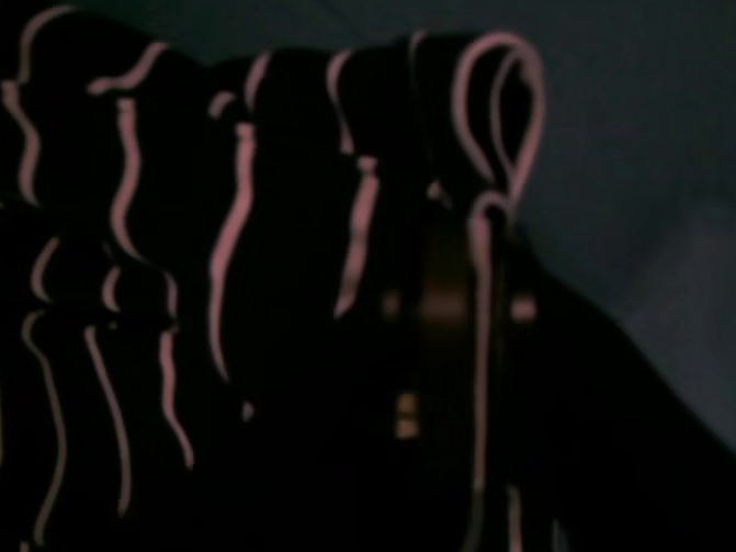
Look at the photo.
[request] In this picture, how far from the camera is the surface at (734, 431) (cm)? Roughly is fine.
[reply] 14
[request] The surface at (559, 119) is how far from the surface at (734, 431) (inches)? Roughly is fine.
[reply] 4
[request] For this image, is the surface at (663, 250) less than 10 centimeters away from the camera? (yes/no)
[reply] no
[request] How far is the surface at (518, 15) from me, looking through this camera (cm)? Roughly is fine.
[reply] 15
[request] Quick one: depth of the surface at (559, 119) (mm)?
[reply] 148
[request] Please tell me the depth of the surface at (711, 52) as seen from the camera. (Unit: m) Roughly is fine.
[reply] 0.13
